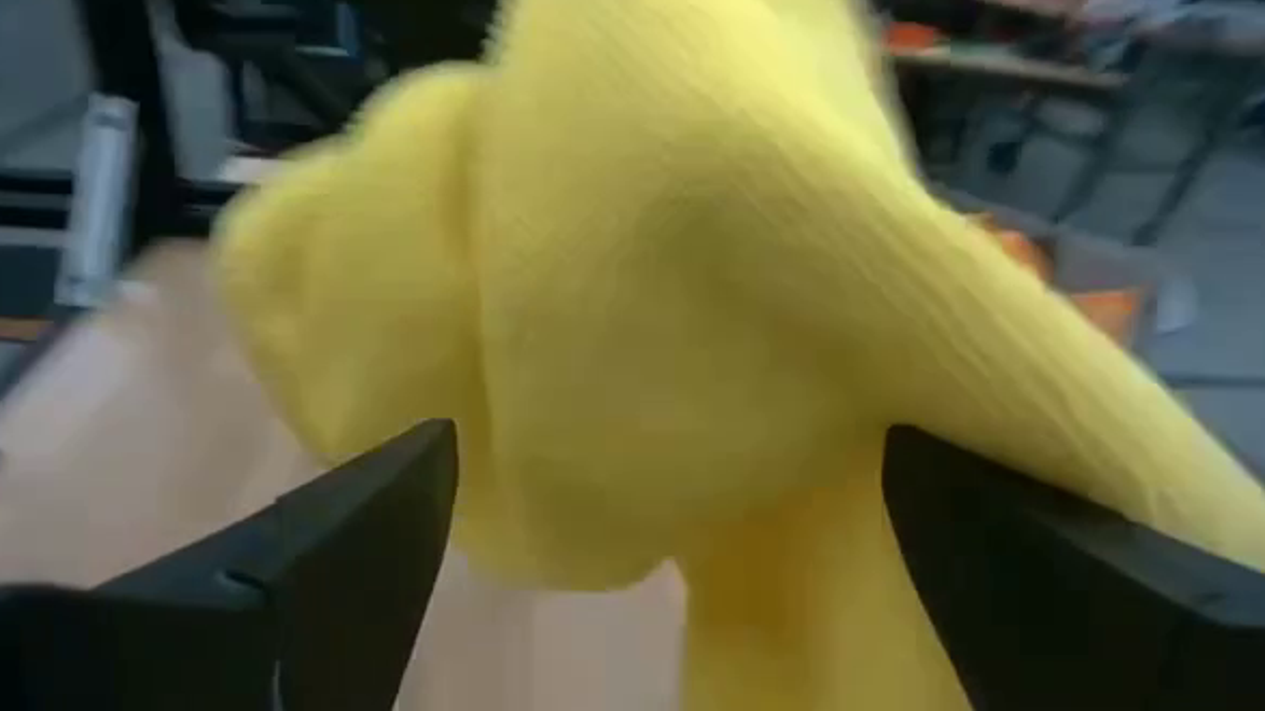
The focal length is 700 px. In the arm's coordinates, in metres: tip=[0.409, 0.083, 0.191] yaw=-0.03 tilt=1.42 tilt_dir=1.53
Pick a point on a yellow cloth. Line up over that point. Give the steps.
Yellow cloth: pixel (613, 255)
Where the gripper would land: (677, 444)
Offset right in the image ≈ -0.012 m
Offset up in the image ≈ 0.002 m
Image right, in the arm's axes = (cos(yaw), sin(yaw)) = (cos(-0.03), sin(-0.03)) = (1.000, -0.030)
Image up, in the arm's axes = (-sin(yaw), cos(yaw)) = (0.030, 1.000)
Move = offset right × image right + offset up × image up = -0.012 × (1.000, -0.030) + 0.002 × (0.030, 1.000) = (-0.012, 0.002) m
New position = tip + move = (0.409, 0.083) + (-0.012, 0.002) = (0.397, 0.085) m
Length of the move = √((-0.012)² + 0.002²) = 0.012 m
Lined up to begin with (within 0.02 m)? 0.012 < 0.02, so yes
